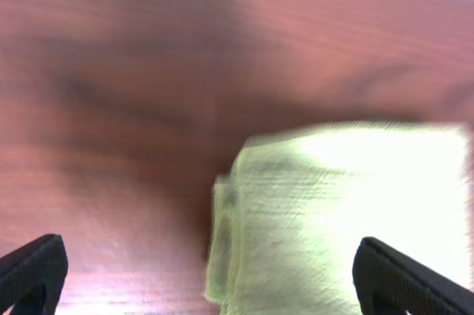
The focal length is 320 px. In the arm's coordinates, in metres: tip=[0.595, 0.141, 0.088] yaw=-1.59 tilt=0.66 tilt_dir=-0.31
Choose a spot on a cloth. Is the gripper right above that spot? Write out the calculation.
Cloth: at (346, 219)
Where the gripper would land: (169, 222)
Offset right in the picture ≈ 0.095 m
Offset up in the picture ≈ 0.004 m
Picture right, in the arm's axes = (cos(yaw), sin(yaw)) = (cos(-1.59), sin(-1.59)) = (-0.019, -1.000)
Picture up, in the arm's axes = (-sin(yaw), cos(yaw)) = (1.000, -0.019)
Move = offset right * picture right + offset up * picture up = 0.095 * (-0.019, -1.000) + 0.004 * (1.000, -0.019) = (0.002, -0.095) m
Goal = tip + move = (0.595, 0.141) + (0.002, -0.095) = (0.597, 0.046) m
Distance to move = sqrt(0.002^2 + (-0.095)^2) = 0.095 m
Lined up (within 0.02 m)? 0.095 >= 0.02, so no
